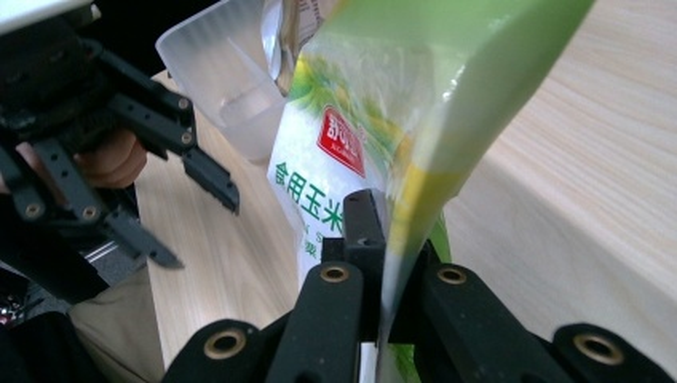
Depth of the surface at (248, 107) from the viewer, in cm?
39 cm
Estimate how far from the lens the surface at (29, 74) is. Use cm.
17 cm
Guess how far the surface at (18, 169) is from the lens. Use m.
0.17 m
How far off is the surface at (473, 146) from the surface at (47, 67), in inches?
8 in
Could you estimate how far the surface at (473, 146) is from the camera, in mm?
65 mm
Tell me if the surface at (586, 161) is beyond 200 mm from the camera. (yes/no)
yes
